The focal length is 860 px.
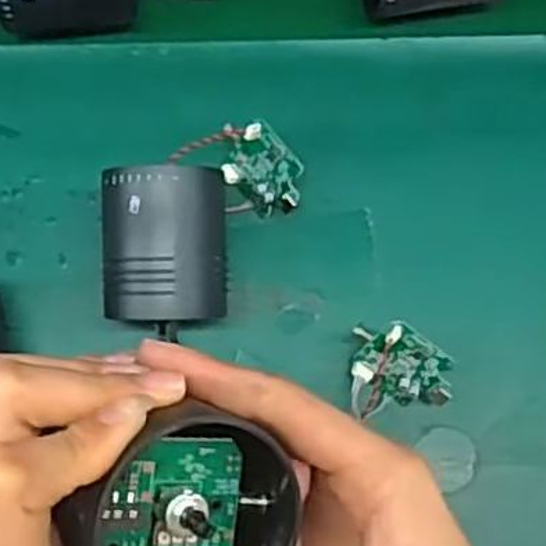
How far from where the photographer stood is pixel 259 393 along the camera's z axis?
0.236 metres

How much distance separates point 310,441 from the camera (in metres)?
0.230

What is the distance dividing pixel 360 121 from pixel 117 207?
0.454 feet

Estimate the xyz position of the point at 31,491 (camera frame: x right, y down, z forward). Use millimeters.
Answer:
(-52, 47, 181)

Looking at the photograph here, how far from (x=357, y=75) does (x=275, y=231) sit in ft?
0.294

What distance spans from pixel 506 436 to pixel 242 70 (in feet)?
0.729

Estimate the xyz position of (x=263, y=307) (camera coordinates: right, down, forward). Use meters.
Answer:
(-0.005, 0.017, 0.419)

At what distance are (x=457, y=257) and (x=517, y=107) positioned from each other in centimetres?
8.3

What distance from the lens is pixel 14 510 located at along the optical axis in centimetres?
17.9

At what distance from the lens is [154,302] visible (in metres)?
0.367

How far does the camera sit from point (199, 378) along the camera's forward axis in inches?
9.39

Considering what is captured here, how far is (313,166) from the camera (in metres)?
0.437

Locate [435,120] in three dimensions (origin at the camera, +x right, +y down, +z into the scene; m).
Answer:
(0.080, -0.075, 0.443)

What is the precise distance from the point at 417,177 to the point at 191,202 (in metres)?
0.128

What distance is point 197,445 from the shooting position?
0.731ft

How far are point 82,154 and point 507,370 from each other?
233mm

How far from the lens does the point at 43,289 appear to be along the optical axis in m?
0.413

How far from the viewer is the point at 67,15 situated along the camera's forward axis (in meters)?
0.422
